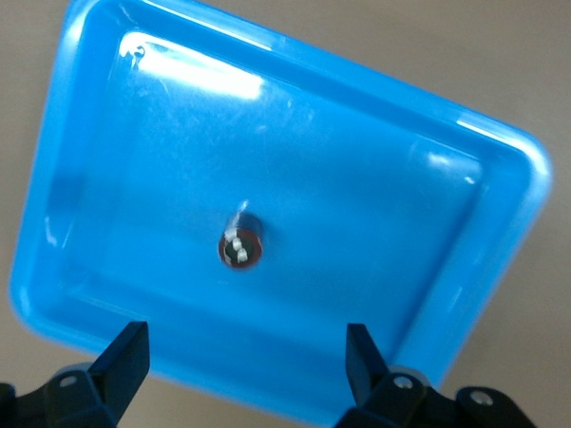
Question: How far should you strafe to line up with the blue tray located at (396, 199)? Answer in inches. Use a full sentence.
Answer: With respect to the gripper tips, the lateral displacement of the blue tray is 4.2 in right.

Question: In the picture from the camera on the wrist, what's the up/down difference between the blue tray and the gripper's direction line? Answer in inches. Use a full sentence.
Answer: To bring the jaws onto the blue tray vertically in the wrist view, the gripper should travel 2.3 in up.

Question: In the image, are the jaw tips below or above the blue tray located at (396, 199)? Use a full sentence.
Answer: In the image, the jaw tips are below the blue tray located at (396, 199).

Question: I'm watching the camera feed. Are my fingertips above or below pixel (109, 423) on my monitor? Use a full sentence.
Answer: The fingertips appear above pixel (109, 423) in the frame.

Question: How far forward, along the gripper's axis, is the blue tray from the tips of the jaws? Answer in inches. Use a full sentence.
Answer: The blue tray lies ahead of the gripper tips, along the gripper axis, by 4.7 in.

